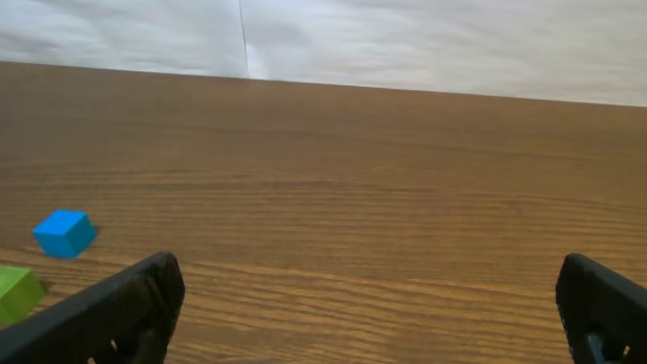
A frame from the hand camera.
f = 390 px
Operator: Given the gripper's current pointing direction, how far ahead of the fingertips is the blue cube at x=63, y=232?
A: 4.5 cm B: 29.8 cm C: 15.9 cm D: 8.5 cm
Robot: C
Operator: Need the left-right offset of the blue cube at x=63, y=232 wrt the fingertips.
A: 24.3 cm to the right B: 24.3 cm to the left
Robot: B
